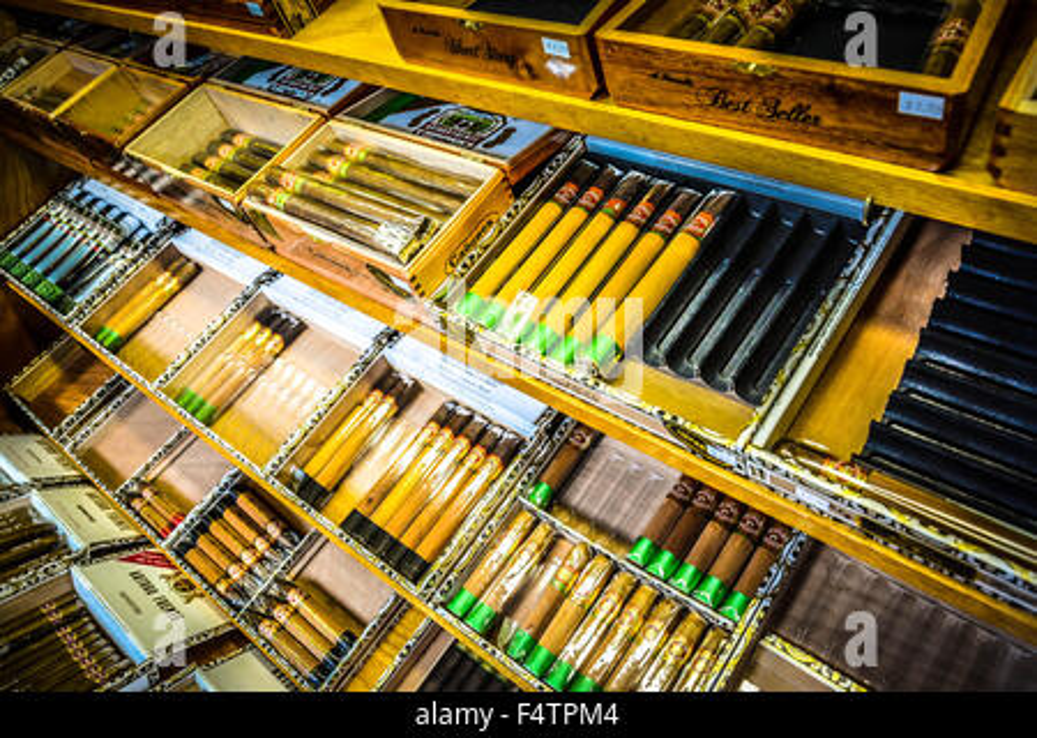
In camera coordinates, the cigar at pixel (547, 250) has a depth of 51.1 centimeters.
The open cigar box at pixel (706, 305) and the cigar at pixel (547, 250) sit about 11.7 centimeters from each other.
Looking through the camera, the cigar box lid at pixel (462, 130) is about 58.2 centimeters away.
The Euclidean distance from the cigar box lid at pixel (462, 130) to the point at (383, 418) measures 26.6 centimeters.
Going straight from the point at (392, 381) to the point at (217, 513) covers 25.0 centimeters.
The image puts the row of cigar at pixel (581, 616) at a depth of 55.6 centimeters.
